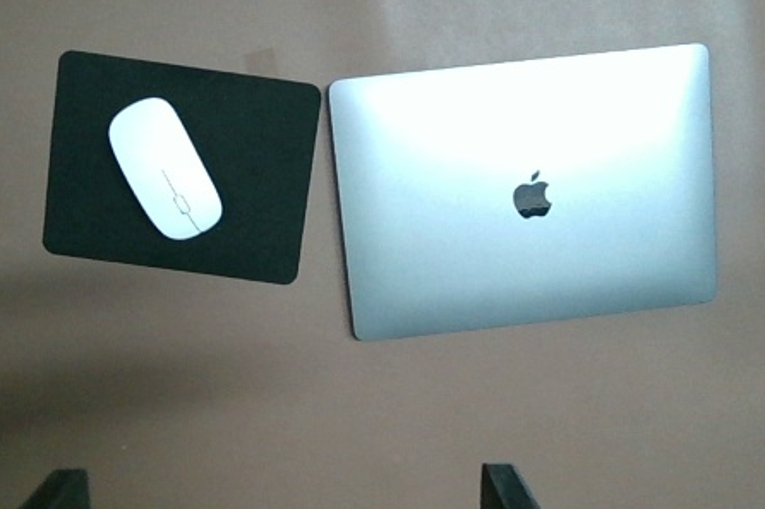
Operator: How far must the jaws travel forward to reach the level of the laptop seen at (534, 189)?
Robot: 14.8 in
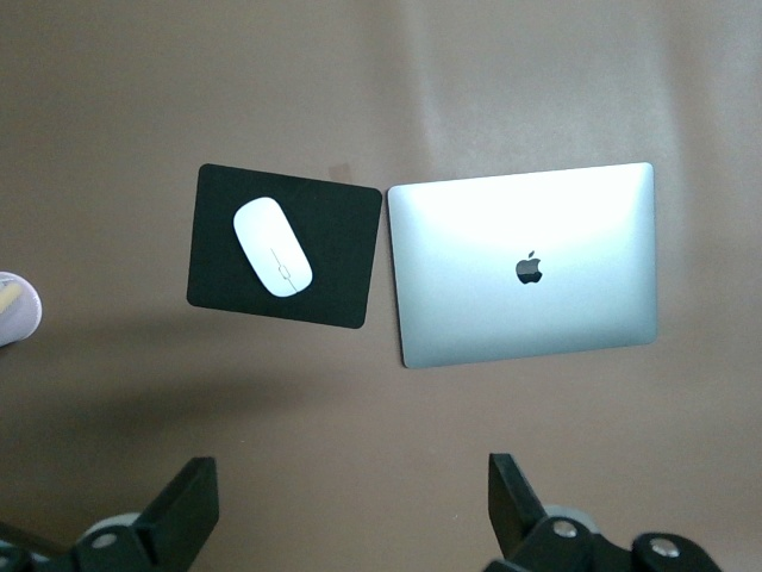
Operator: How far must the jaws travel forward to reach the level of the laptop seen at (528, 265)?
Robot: 14.6 in
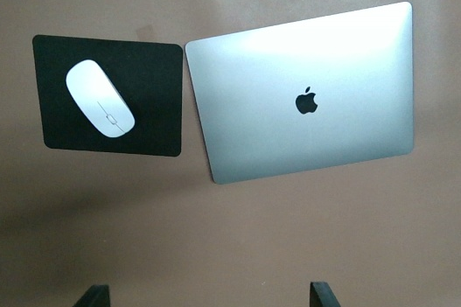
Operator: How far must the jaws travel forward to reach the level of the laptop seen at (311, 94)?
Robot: 12.8 in
